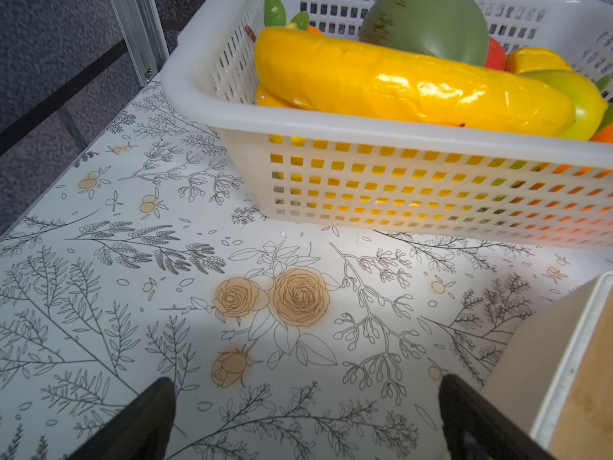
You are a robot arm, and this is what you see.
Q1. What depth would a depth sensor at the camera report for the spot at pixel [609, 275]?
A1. Maybe 135 millimeters.

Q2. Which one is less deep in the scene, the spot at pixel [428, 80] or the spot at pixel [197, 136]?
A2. The spot at pixel [428, 80] is in front.

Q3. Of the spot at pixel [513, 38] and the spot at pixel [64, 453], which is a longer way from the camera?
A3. The spot at pixel [513, 38] is further away.

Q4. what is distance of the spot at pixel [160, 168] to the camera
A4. Looks like 236 millimeters.

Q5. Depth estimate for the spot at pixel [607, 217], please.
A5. Estimated at 167 millimeters.

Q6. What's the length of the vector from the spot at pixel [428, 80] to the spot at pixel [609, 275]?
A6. It comes to 127 millimeters.

